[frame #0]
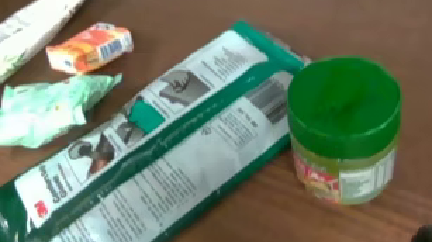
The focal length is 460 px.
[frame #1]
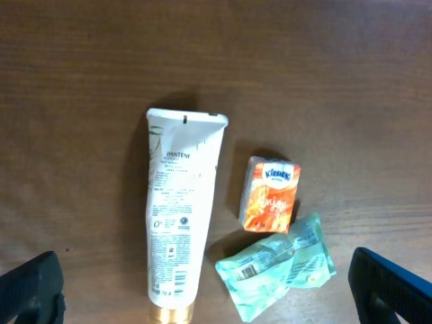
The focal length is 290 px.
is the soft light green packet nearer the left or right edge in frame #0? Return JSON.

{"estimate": "left"}

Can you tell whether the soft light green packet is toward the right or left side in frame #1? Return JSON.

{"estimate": "right"}

